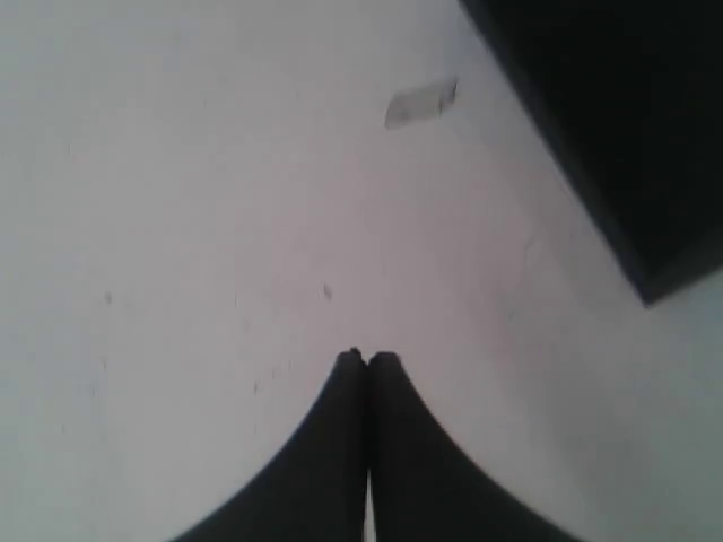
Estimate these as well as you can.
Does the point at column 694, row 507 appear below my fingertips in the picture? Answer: Yes.
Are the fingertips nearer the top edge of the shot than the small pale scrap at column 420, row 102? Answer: No.
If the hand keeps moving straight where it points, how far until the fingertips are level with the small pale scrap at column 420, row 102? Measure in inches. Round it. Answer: The approach-axis offset between the TCP and the small pale scrap at column 420, row 102 is 11 inches.
